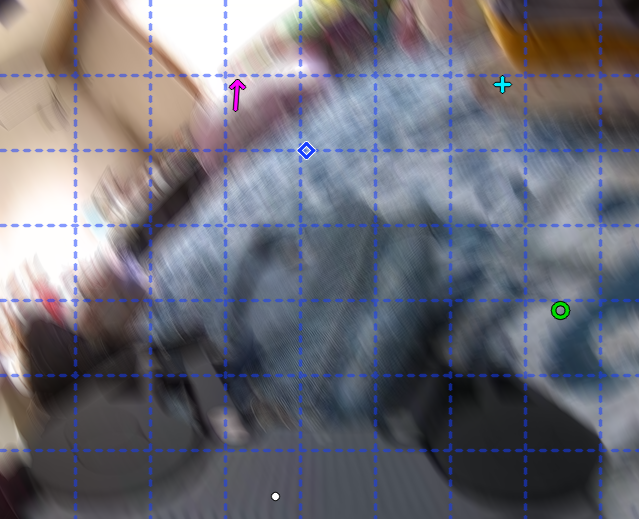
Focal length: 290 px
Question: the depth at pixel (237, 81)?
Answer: roughly 142.2 centimeters

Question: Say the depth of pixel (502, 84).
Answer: roughly 20.2 centimeters

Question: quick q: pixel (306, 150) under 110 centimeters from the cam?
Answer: yes

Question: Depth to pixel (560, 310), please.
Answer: roughly 9.3 centimeters

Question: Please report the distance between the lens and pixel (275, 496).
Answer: roughly 3.8 centimeters

